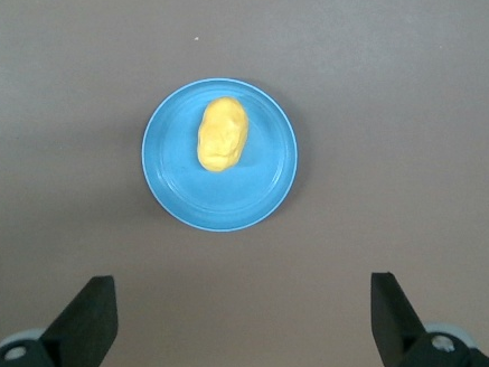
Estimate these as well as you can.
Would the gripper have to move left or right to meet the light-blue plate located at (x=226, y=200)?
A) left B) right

A

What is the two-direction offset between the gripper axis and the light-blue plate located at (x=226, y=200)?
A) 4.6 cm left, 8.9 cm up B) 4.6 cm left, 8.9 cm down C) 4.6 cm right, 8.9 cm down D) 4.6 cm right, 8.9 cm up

B

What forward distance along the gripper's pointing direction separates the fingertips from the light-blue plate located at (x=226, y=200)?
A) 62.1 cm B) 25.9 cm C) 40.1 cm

C

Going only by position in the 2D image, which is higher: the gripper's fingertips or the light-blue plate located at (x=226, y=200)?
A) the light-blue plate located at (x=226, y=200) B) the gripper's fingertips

A

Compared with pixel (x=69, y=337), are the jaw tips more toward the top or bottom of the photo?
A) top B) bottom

A

